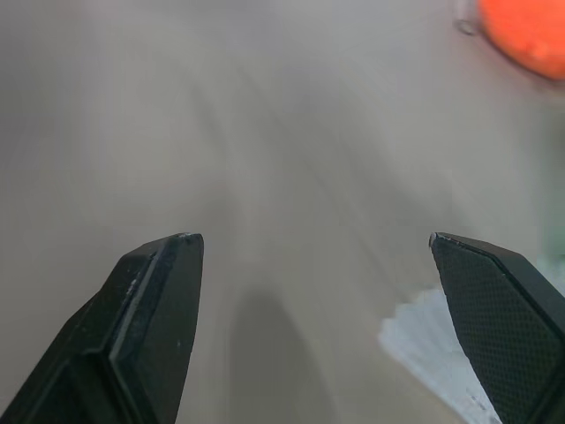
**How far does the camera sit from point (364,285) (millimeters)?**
~140 mm.

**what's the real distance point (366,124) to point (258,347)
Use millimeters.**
~129 mm.

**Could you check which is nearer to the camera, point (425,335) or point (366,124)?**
Point (425,335).

